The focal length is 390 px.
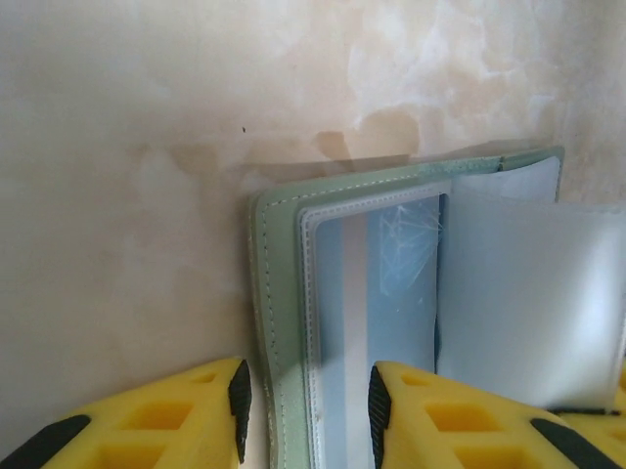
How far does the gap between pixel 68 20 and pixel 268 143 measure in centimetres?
4.2

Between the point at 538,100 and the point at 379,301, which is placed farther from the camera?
the point at 538,100

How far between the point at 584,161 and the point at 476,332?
0.433ft

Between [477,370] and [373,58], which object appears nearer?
[373,58]

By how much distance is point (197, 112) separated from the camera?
77 mm

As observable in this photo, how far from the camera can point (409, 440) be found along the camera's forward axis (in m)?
0.06

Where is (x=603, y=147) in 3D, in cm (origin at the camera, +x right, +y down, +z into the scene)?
(16.7, -5.1, 21.4)

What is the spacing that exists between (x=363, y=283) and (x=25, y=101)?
0.306ft

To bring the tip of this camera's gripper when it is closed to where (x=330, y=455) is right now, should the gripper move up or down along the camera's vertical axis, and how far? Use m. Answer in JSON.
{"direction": "down", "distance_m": 0.037}

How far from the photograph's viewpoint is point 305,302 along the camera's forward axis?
0.11 metres

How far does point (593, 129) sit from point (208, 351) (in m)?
0.22

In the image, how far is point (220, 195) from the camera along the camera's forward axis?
0.08 meters

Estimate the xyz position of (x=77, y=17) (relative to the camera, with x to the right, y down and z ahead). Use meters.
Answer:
(-0.037, -0.036, 0.062)

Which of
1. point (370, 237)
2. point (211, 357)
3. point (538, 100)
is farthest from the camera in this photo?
point (538, 100)

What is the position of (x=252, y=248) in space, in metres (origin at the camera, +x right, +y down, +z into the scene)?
(-0.012, 0.003, 0.090)

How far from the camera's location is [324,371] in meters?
0.12

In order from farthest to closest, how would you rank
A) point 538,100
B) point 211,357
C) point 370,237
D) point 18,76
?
1. point 538,100
2. point 370,237
3. point 211,357
4. point 18,76

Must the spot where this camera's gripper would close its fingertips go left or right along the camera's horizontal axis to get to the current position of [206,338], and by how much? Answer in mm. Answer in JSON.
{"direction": "left", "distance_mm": 24}

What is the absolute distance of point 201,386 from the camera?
0.07 meters

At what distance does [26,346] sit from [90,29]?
0.183 feet

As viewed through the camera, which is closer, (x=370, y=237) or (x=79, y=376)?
(x=79, y=376)

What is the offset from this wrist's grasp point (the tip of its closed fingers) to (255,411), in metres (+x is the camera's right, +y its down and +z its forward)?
(-0.014, 0.012, 0.008)

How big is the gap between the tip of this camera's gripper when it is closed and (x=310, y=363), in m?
0.02

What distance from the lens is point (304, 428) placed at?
0.12 metres

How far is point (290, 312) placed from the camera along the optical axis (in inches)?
4.09

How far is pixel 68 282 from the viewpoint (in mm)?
69

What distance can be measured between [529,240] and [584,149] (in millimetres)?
115
